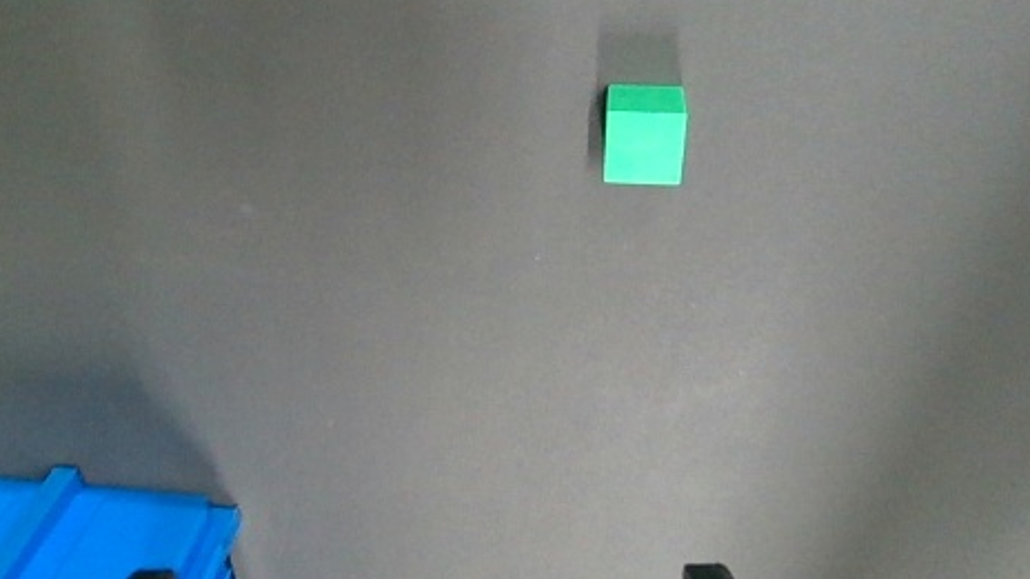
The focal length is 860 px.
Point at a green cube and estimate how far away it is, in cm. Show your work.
Pixel: (647, 116)
Edge pixels: (645, 85), (645, 183)
Size in pixels = 183 - 85 = 98 px
True size ≈ 4.6 cm
Distance = focal length × true size / size in pixels = 860 × 4.6 / 98 = 40.4 cm
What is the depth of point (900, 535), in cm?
55.1
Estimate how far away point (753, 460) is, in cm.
53.1
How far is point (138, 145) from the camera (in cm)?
45.9
